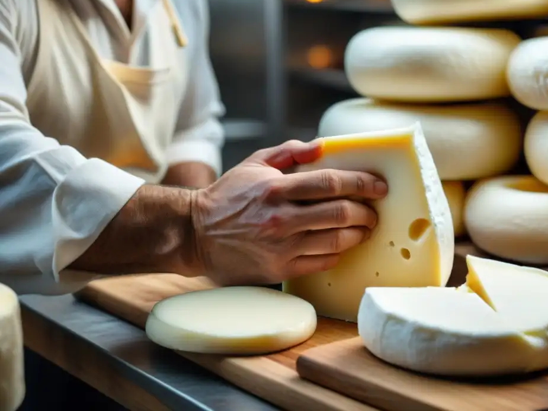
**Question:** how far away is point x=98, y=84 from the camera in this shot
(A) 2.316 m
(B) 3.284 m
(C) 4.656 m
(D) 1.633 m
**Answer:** D

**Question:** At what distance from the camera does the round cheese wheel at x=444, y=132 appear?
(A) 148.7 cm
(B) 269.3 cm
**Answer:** A

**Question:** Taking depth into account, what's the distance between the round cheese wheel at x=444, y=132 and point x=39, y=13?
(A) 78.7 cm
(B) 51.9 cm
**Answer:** B

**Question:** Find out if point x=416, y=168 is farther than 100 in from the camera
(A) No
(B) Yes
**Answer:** A

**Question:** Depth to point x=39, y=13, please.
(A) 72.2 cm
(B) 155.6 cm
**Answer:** B

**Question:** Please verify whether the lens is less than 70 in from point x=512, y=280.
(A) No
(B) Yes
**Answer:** B

